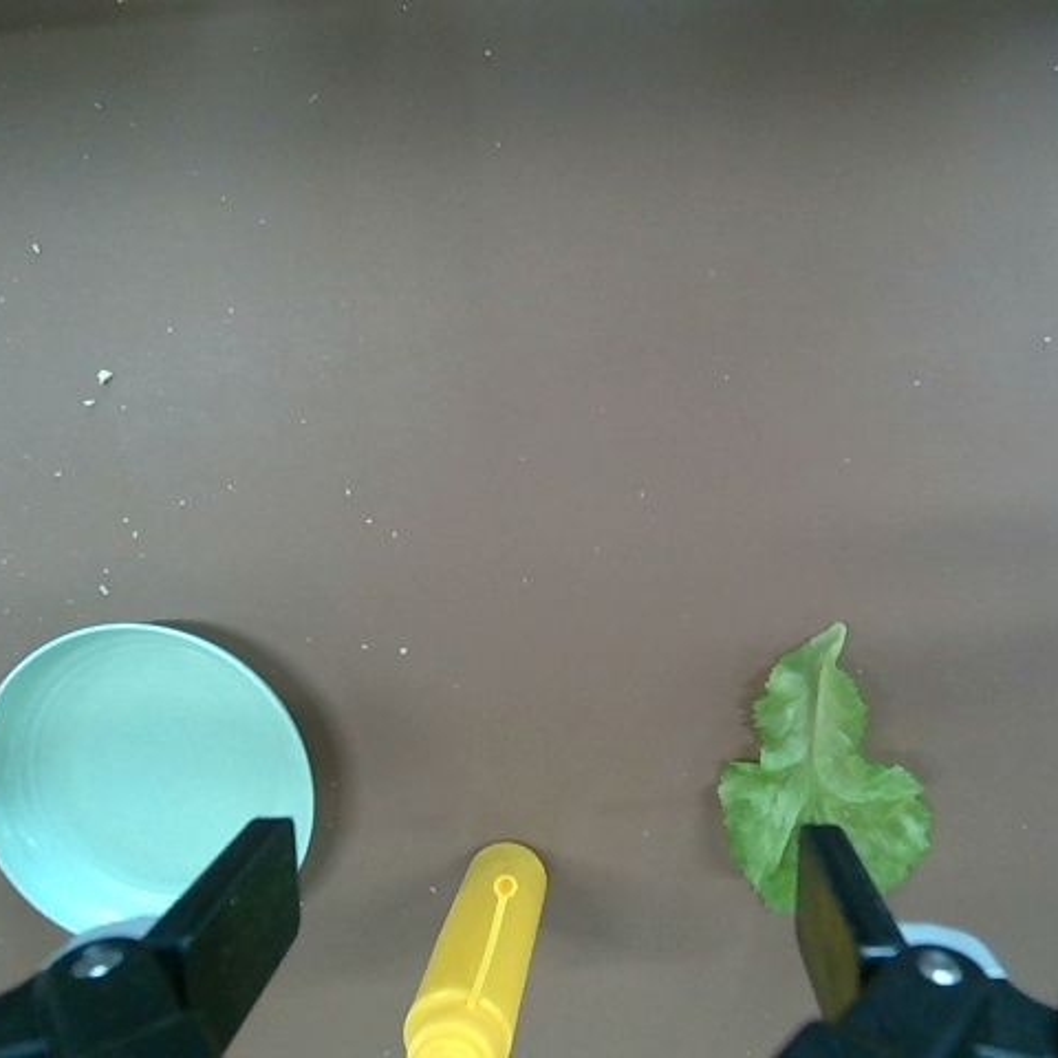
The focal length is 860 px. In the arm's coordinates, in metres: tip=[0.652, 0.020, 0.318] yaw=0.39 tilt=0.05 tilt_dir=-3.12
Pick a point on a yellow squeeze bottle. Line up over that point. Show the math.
Yellow squeeze bottle: pixel (461, 1015)
Spot straight below the gripper: (615, 584)
Gap right in the image: about -0.062 m
Gap up in the image: about -0.165 m
Image right, in the arm's axes = (cos(yaw), sin(yaw)) = (cos(0.39), sin(0.39)) = (0.925, 0.380)
Image up, in the arm's axes = (-sin(yaw), cos(yaw)) = (-0.380, 0.925)
Move = gap right * image right + gap up * image up = -0.062 * (0.925, 0.380) + (-0.165) * (-0.380, 0.925) = (0.005, -0.176) m
New position = tip + move = (0.652, 0.020) + (0.005, -0.176) = (0.657, -0.156) m
Distance to move = sqrt(0.005^2 + (-0.176)^2) = 0.176 m
Already lined up (within 0.02 m)? 0.176 >= 0.02, so no
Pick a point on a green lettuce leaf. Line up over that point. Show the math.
Green lettuce leaf: pixel (810, 776)
Spot straight below the gripper: (615, 584)
Gap right in the image: about 0.109 m
Gap up in the image: about -0.109 m
Image right, in the arm's axes = (cos(yaw), sin(yaw)) = (cos(0.39), sin(0.39)) = (0.925, 0.380)
Image up, in the arm's axes = (-sin(yaw), cos(yaw)) = (-0.380, 0.925)
Move = gap right * image right + gap up * image up = 0.109 * (0.925, 0.380) + (-0.109) * (-0.380, 0.925) = (0.142, -0.059) m
New position = tip + move = (0.652, 0.020) + (0.142, -0.059) = (0.794, -0.039) m
Distance to move = sqrt(0.142^2 + (-0.059)^2) = 0.154 m
Already lined up (within 0.02 m)? 0.154 >= 0.02, so no
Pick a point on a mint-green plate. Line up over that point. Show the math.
Mint-green plate: pixel (133, 743)
Spot straight below the gripper: (615, 584)
Gap right in the image: about -0.284 m
Gap up in the image: about -0.093 m
Image right, in the arm's axes = (cos(yaw), sin(yaw)) = (cos(0.39), sin(0.39)) = (0.925, 0.380)
Image up, in the arm's axes = (-sin(yaw), cos(yaw)) = (-0.380, 0.925)
Move = gap right * image right + gap up * image up = -0.284 * (0.925, 0.380) + (-0.093) * (-0.380, 0.925) = (-0.227, -0.194) m
New position = tip + move = (0.652, 0.020) + (-0.227, -0.194) = (0.425, -0.174) m
Distance to move = sqrt((-0.227)^2 + (-0.194)^2) = 0.299 m
Already lined up (within 0.02 m)? 0.299 >= 0.02, so no
